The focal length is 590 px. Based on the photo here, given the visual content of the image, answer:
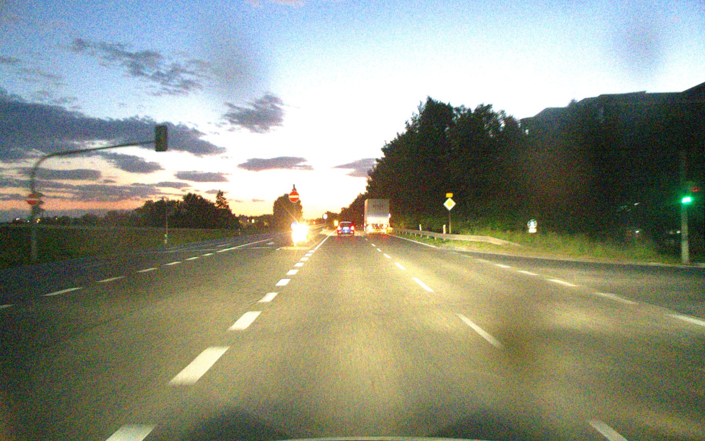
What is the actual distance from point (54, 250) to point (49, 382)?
118 ft

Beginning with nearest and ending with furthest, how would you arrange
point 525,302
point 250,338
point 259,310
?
point 250,338, point 259,310, point 525,302

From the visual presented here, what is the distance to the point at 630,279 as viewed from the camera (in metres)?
17.5

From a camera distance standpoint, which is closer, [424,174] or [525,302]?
[525,302]

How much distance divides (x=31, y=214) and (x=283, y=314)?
24.3m

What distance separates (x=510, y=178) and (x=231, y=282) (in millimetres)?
28518

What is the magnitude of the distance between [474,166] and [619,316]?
28309mm

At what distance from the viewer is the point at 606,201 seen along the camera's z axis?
46.8 metres

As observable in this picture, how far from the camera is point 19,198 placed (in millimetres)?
29832

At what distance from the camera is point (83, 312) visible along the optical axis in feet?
36.2

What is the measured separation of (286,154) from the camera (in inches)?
1275

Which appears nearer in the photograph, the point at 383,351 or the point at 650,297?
the point at 383,351

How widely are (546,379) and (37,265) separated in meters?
28.8

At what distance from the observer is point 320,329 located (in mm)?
9156

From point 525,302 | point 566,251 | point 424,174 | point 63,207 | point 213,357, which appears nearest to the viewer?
point 213,357

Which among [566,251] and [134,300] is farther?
[566,251]

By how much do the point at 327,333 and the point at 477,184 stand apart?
1288 inches

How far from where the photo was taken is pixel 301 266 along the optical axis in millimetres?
22266

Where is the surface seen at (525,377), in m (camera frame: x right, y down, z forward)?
(1.77, 1.61, 6.25)

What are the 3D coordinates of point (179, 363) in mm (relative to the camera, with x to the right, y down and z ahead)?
(-2054, 1596, 6789)

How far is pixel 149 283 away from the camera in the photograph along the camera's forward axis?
16.8m

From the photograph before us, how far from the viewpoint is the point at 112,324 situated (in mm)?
9404

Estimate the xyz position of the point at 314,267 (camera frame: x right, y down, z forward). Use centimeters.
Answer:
(-159, 174, 2143)
